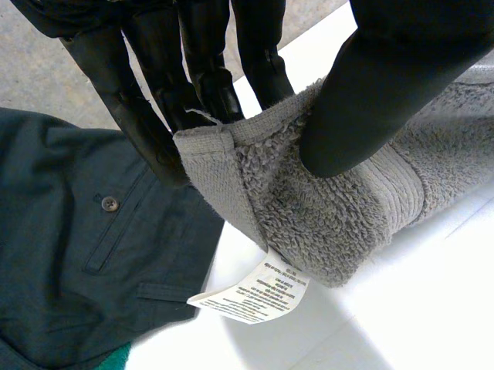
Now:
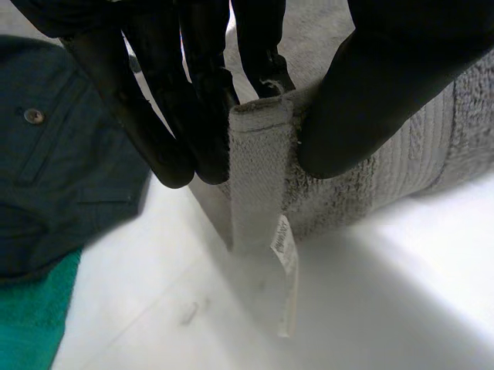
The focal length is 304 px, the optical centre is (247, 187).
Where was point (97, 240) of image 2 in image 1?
[149, 336]
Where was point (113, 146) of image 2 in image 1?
[175, 235]
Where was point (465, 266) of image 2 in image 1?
out of view
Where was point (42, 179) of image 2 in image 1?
[107, 269]
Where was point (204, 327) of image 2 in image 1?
out of view
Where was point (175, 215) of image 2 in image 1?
[235, 328]
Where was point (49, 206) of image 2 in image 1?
[109, 298]
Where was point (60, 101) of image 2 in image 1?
[134, 189]
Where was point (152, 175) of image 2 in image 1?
[211, 272]
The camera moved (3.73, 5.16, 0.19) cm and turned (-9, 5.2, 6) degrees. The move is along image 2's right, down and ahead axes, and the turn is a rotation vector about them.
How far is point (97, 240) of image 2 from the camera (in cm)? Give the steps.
In image 1: (149, 336)
Lens distortion: small
Without the rotation = (149, 336) rotated by (9, -5.2, -6) degrees = (138, 294)
Shift in y = 294 - 240 = 54 px
Pixels from centre = 294 - 187 = 107 px
Depth = (focal length × move down - pixels from centre × move ahead) / shift = (304 × 5.16 - 107 × 0.19) / 54 = (1568.64 - 20.33) / 54 = 1548.31 / 54 = 28.7 cm
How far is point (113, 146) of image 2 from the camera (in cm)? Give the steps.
In image 1: (175, 235)
Lens distortion: small
Without the rotation = (175, 235) rotated by (9, -5.2, -6) degrees = (149, 196)
Shift in y = 196 - 146 = 50 px
Pixels from centre = 196 - 187 = 9 px
Depth = (focal length × move down - pixels from centre × move ahead) / shift = (304 × 5.16 - 9 × 0.19) / 50 = (1568.64 - 1.71) / 50 = 1566.93 / 50 = 31.3 cm
